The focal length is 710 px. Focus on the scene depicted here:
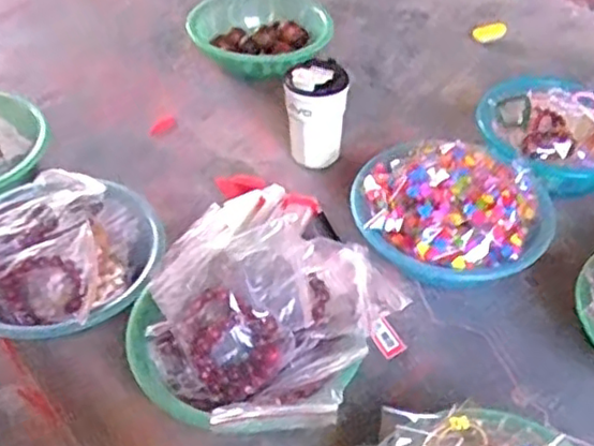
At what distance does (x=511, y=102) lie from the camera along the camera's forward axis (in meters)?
1.002

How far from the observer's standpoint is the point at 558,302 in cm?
83.4

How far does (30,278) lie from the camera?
775 mm

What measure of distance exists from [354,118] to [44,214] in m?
0.467

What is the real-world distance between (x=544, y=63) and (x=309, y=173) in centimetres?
50.9

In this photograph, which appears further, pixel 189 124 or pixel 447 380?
pixel 189 124

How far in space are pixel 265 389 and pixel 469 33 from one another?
883mm

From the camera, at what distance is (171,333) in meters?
0.716

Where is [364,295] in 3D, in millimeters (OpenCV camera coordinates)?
(67, 72, 699)

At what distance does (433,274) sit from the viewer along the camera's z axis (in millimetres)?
805

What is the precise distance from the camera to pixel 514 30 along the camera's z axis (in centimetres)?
129.2

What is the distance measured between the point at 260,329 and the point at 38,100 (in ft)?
2.200

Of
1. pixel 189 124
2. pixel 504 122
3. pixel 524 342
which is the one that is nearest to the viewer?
pixel 524 342

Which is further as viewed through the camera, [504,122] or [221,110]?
[221,110]

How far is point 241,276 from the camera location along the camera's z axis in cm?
70.3

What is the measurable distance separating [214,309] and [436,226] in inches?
10.94

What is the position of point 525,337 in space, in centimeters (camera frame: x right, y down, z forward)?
(26.2, 13.1, 79.5)

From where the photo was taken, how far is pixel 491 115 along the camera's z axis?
1012 mm

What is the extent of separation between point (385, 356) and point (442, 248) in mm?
138

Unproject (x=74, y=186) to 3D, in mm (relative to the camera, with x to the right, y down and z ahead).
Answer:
(-272, -45, 876)

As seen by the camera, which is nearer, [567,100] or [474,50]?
[567,100]

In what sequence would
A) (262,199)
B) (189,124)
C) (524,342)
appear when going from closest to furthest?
1. (524,342)
2. (262,199)
3. (189,124)

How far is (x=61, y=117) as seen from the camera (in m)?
1.142
